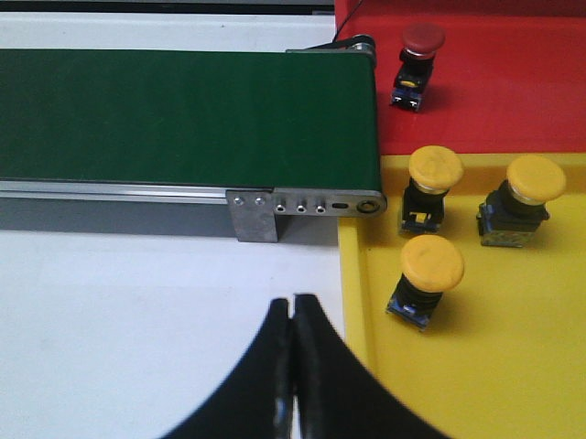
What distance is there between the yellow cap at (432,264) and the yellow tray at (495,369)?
0.100 meters
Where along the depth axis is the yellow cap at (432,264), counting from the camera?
0.271 meters
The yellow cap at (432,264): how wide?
0.036 meters
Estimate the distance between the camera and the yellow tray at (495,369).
0.308 meters
